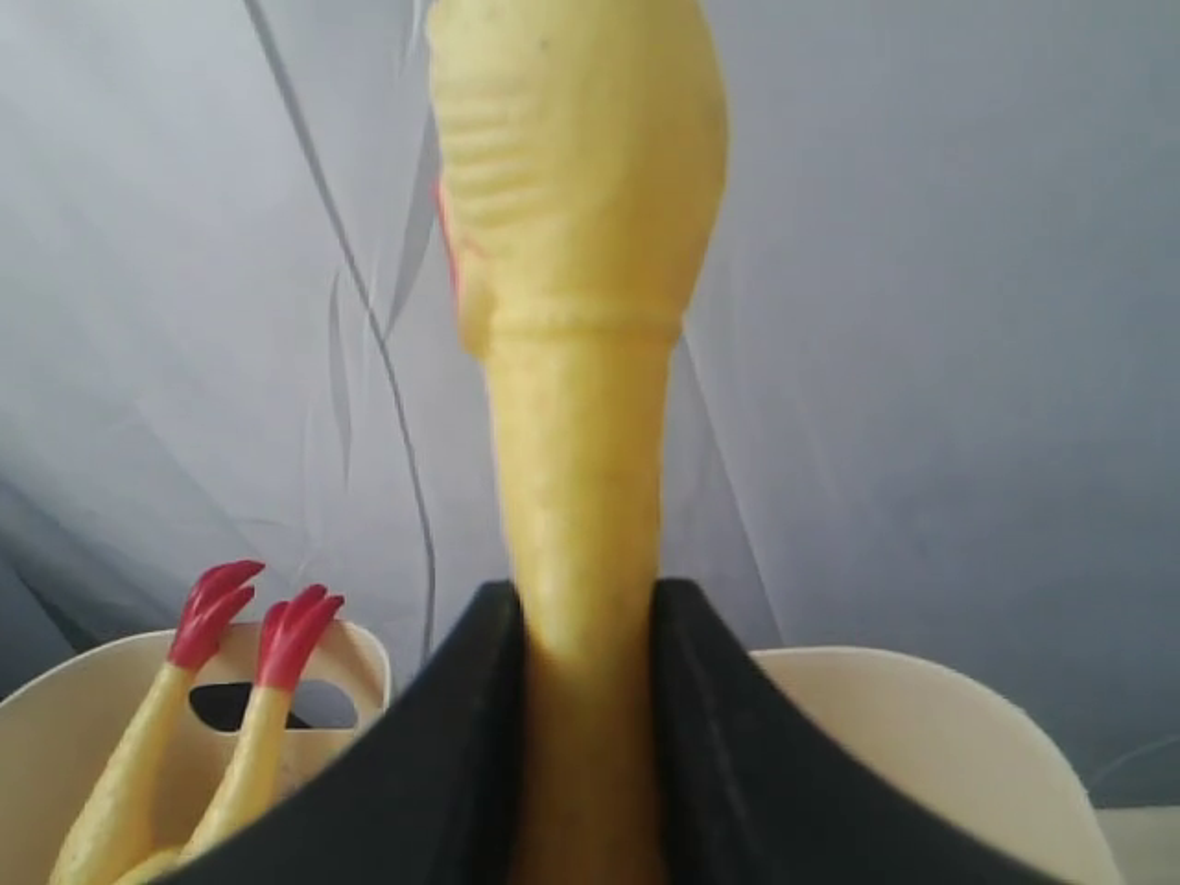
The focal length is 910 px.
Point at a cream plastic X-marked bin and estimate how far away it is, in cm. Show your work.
Pixel: (935, 732)
Edges: (807, 649), (1109, 847)
Span in the image = sqrt((1109 - 807)**2 + (847 - 649)**2) = 361 px
Actual span ~ 8.2 cm
Distance = focal length * actual span / span in the image = 910 * 8.2 / 361 = 20.7 cm
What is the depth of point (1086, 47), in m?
0.309
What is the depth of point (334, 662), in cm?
32.0
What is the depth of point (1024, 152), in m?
0.331
